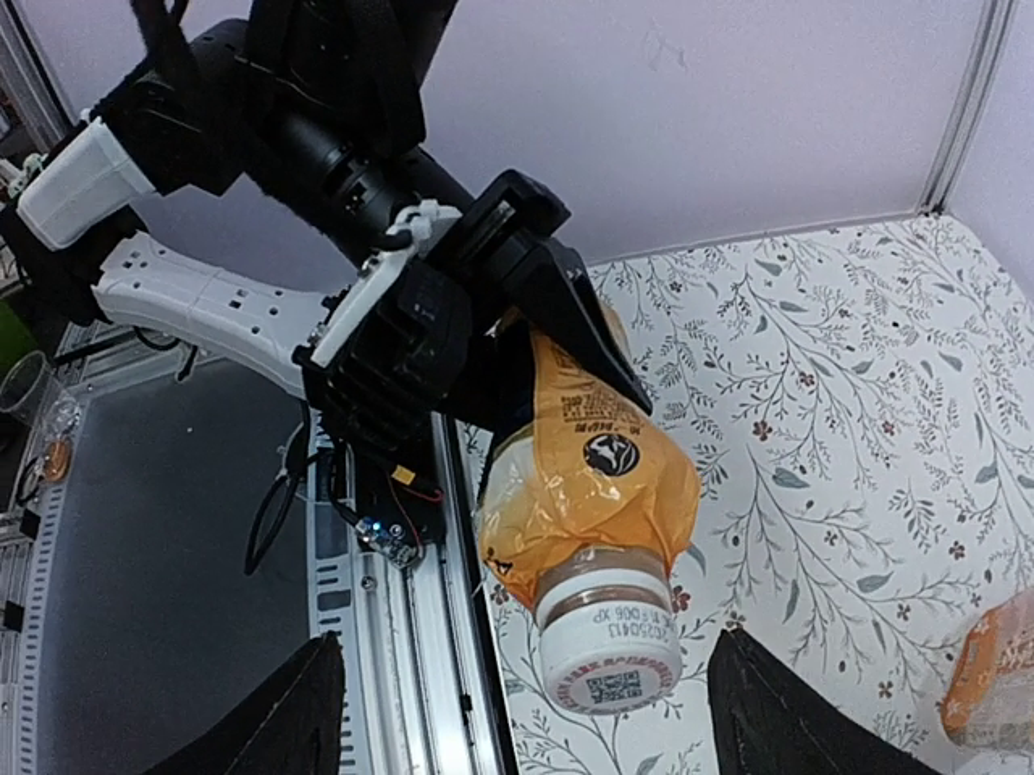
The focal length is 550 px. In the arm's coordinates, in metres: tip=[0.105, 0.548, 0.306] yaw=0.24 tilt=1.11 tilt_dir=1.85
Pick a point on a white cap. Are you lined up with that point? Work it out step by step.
White cap: pixel (608, 654)
Going straight down, the gripper lands at: (530, 672)
Gap right in the image ≈ 0.016 m
Gap up in the image ≈ 0.001 m
Image right, in the arm's axes = (cos(yaw), sin(yaw)) = (cos(0.24), sin(0.24)) = (0.971, 0.238)
Image up, in the arm's axes = (-sin(yaw), cos(yaw)) = (-0.238, 0.971)
Move = gap right × image right + gap up × image up = 0.016 × (0.971, 0.238) + 0.001 × (-0.238, 0.971) = (0.015, 0.005) m
Goal = tip + move = (0.105, 0.548) + (0.015, 0.005) = (0.120, 0.553) m
Distance to move = √(0.015² + 0.005²) = 0.016 m
Lined up (within 0.02 m)? 0.016 < 0.02, so yes
